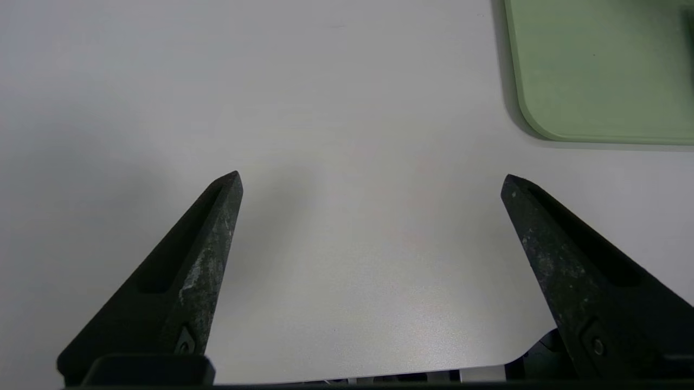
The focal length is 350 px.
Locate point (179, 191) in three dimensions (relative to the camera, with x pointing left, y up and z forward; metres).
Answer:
(0.112, 0.004, 0.234)

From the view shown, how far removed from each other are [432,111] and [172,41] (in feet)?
0.664

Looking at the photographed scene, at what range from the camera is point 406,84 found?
0.277 m

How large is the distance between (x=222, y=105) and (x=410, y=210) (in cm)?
15.6

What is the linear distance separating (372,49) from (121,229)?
22.4 cm

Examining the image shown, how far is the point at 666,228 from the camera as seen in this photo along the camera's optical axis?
28.5cm

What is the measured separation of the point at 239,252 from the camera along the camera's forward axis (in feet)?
0.758

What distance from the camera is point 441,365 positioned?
235 millimetres

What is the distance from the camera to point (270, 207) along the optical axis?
0.240 metres

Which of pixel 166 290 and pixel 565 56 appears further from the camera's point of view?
pixel 565 56

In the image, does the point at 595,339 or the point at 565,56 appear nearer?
the point at 595,339

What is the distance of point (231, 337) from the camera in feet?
0.720

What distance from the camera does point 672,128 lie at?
1.004 feet

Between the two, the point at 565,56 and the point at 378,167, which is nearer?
the point at 378,167

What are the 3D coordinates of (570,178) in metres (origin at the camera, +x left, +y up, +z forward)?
(-0.181, 0.015, 0.281)

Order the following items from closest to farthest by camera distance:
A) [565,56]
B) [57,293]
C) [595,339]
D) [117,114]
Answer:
[595,339] < [57,293] < [117,114] < [565,56]

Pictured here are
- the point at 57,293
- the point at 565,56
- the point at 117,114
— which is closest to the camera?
the point at 57,293

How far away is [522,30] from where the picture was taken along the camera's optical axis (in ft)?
0.999

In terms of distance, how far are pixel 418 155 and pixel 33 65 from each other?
277mm

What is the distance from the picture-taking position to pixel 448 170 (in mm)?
266

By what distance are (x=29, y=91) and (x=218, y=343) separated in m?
0.211

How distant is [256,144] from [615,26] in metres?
0.345

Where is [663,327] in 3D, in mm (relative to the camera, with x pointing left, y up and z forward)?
(-59, -24, 64)
